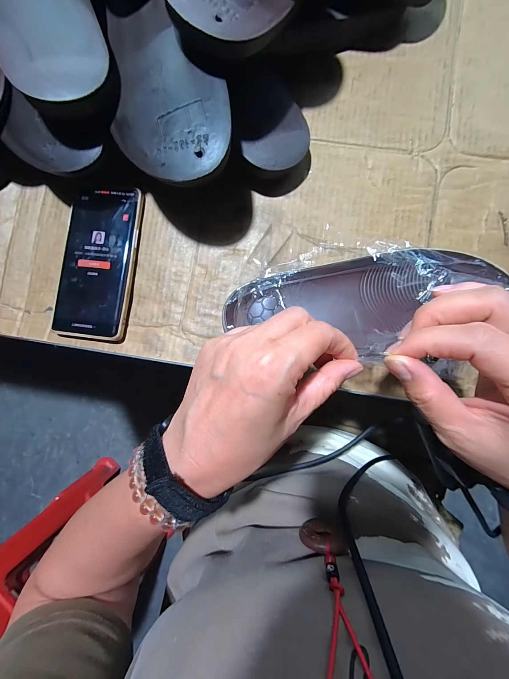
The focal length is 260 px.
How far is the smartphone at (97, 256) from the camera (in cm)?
27.9
